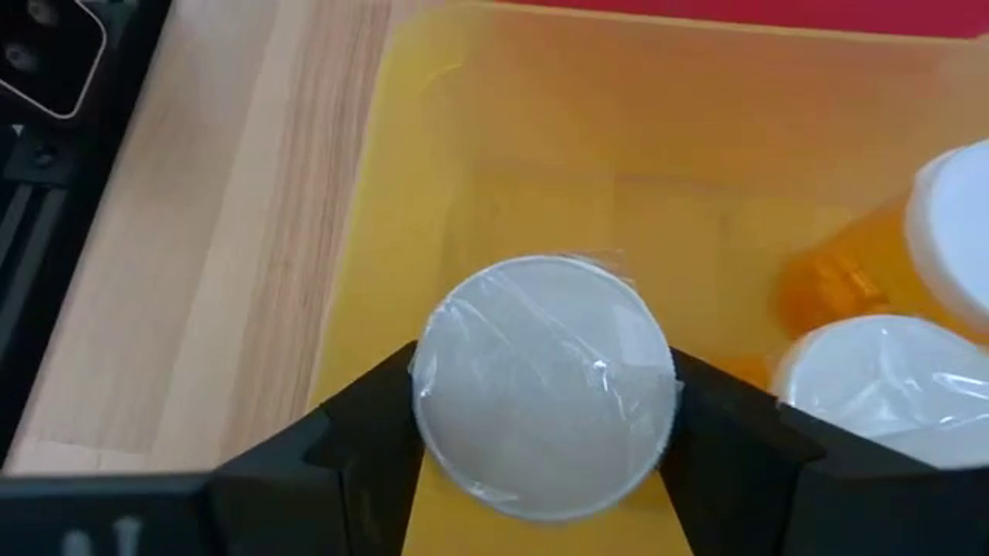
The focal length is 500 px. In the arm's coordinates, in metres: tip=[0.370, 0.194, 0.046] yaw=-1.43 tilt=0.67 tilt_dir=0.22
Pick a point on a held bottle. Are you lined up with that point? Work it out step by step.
Held bottle: pixel (544, 405)
Going straight down, the gripper lands at: (540, 360)
Offset right in the picture ~ 0.000 m
Offset up in the picture ~ -0.011 m
Picture right, in the arm's axes = (cos(yaw), sin(yaw)) = (cos(-1.43), sin(-1.43)) = (0.140, -0.990)
Picture up, in the arm's axes = (-sin(yaw), cos(yaw)) = (0.990, 0.140)
Move = offset right * picture right + offset up * picture up = 0.000 * (0.140, -0.990) + (-0.011) * (0.990, 0.140) = (-0.011, -0.002) m
New position = tip + move = (0.370, 0.194) + (-0.011, -0.002) = (0.359, 0.192) m
Length of the move = sqrt((-0.011)**2 + (-0.002)**2) = 0.011 m
Lined up (within 0.02 m)? 0.011 < 0.02, so yes
